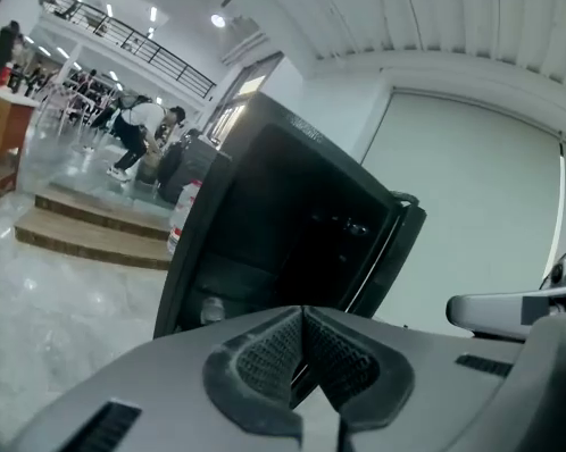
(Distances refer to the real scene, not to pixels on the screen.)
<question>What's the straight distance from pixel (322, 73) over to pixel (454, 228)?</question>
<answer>2.572 metres</answer>
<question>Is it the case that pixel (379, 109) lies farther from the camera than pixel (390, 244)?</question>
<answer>yes</answer>
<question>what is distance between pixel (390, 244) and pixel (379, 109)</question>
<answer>1.831 metres</answer>
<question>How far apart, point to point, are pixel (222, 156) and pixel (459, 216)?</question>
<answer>1.579 metres</answer>
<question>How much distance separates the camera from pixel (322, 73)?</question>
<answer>1.935 metres</answer>
